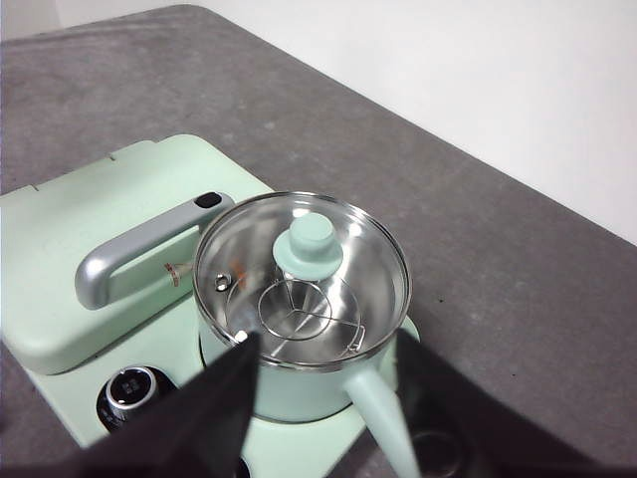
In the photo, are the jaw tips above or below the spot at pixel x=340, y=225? below
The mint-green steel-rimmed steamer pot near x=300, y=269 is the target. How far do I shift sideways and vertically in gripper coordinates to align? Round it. left: 0.02 meters, down: 0.06 meters
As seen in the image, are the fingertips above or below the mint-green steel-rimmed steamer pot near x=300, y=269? below
